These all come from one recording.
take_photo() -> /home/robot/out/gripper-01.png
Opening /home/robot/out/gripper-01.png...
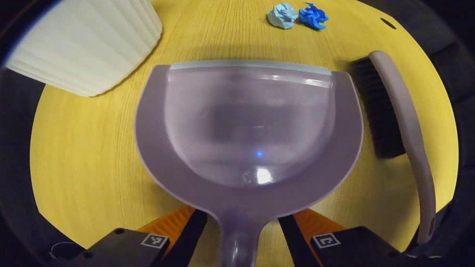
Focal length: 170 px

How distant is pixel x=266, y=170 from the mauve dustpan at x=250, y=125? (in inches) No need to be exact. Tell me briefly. That's roughly 2 inches.
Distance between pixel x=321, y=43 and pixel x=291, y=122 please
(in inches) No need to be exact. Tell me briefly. approx 6 inches
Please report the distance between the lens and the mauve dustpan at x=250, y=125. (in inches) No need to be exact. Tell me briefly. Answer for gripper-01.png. 6 inches or so.
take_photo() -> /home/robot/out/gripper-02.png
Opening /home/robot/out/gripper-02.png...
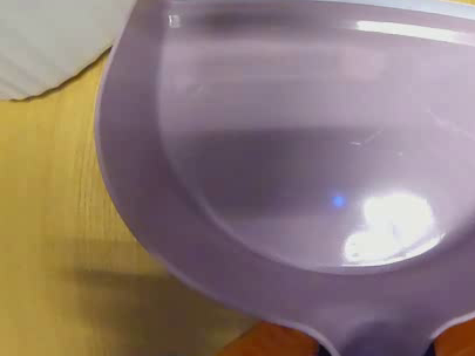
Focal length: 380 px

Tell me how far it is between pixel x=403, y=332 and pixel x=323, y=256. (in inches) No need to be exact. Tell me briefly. approx 2 inches
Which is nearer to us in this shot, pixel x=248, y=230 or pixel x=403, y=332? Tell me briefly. That would be pixel x=403, y=332.
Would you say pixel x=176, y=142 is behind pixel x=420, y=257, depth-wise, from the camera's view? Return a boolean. true
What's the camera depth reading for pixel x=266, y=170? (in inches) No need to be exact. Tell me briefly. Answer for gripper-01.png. The camera is 6 inches from pixel x=266, y=170.
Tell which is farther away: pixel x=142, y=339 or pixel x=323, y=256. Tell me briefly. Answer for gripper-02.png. Pixel x=142, y=339 lies farther out.
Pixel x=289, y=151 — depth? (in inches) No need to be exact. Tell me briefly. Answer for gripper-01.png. 6 inches.
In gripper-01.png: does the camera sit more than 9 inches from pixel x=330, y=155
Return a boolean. false
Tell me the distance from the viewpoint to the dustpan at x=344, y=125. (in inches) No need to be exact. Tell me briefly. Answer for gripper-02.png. That's 6 inches.
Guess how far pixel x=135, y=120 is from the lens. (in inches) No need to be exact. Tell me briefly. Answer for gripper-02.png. Roughly 6 inches from the viewpoint.
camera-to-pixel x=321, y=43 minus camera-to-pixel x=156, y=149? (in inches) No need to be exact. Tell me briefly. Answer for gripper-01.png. About 2 inches further away.
